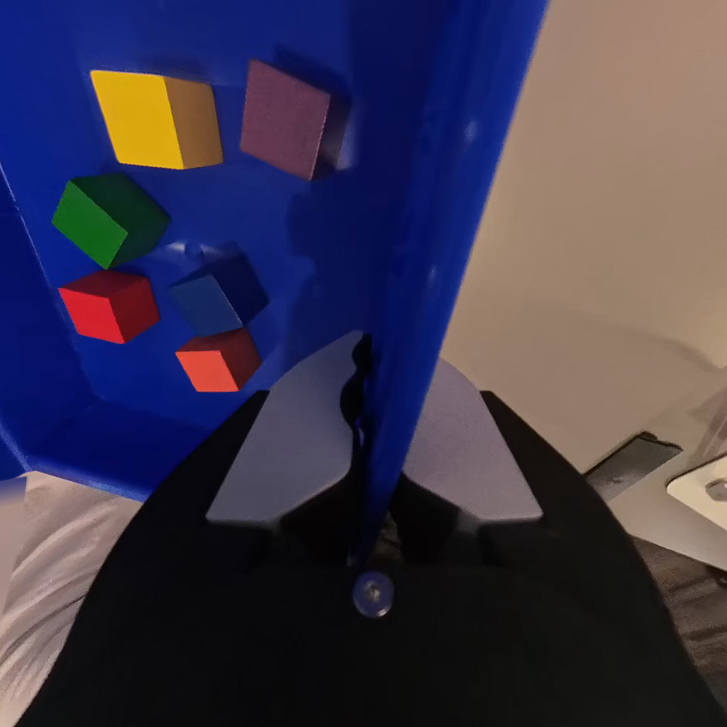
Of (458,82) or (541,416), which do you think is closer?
(458,82)

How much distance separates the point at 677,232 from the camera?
286 mm

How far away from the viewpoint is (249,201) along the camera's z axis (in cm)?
14.1

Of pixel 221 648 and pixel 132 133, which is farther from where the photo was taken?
pixel 132 133

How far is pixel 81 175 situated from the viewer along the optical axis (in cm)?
15.3

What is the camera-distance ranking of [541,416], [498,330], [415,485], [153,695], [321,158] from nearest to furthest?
[153,695], [415,485], [321,158], [498,330], [541,416]

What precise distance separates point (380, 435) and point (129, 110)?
5.02 inches

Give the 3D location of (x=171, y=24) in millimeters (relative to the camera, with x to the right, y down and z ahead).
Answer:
(-63, -112, 114)

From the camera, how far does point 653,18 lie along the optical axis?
0.212 m

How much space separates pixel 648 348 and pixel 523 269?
0.572ft

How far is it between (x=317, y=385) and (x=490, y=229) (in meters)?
0.277

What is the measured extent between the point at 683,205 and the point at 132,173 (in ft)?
1.287

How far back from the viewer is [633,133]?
250 mm

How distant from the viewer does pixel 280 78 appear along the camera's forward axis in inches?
3.79

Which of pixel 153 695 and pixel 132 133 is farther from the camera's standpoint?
pixel 132 133

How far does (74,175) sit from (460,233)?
0.606 ft

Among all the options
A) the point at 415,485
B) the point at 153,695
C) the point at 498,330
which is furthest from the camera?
the point at 498,330

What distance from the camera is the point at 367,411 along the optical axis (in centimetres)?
10.6

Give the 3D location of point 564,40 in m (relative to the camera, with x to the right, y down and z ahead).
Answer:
(0.140, -0.224, 0.225)

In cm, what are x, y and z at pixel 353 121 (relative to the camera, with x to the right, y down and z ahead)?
(-0.3, -8.3, 11.6)

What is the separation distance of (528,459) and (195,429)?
0.209 metres

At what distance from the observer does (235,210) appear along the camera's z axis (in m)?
0.144

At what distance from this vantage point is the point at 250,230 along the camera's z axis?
0.483 feet
